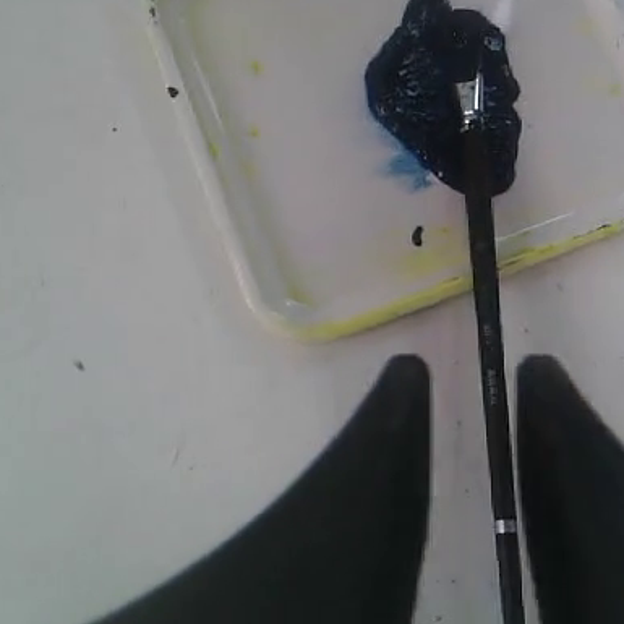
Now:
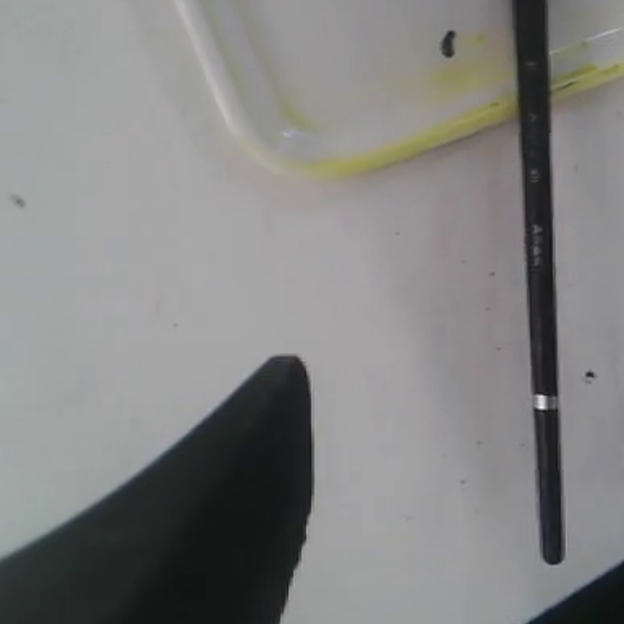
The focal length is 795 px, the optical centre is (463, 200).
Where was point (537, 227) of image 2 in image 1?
[491, 371]
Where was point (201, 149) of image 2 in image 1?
[226, 319]
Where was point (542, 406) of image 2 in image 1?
[502, 529]
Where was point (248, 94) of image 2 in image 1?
[263, 276]
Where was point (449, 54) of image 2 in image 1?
[419, 243]
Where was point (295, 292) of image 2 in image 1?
[296, 434]
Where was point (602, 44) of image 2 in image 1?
[539, 232]
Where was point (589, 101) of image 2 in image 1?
[532, 276]
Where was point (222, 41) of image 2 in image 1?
[246, 237]
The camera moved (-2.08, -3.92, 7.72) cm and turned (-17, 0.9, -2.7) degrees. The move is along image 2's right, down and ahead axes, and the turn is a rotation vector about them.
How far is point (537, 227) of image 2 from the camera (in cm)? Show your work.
In image 1: (491, 371)
Lens distortion: small
Without the rotation = (491, 371) rotated by (17, -0.9, 2.7) degrees = (476, 133)
Shift in y = 133 − 227 = -94 px
Pixels from centre = 133 − 200 = -67 px
Depth = (focal length × move down − pixels from centre × move ahead) / shift = (795 × (-3.92) − (-67) × 7.72) / (-94) = (-3116.4 − (-517.24)) / (-94) = -2599.16 / (-94) = 27.7 cm
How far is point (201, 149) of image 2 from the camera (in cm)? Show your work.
In image 1: (226, 319)
Lens distortion: small
Without the rotation = (226, 319) rotated by (17, -0.9, 2.7) degrees = (212, 70)
Shift in y = 70 − 149 = -79 px
Pixels from centre = 70 − 200 = -130 px
Depth = (focal length × move down − pixels from centre × move ahead) / shift = (795 × (-3.92) − (-130) × 7.72) / (-79) = (-3116.4 − (-1003.6)) / (-79) = -2112.8 / (-79) = 26.7 cm
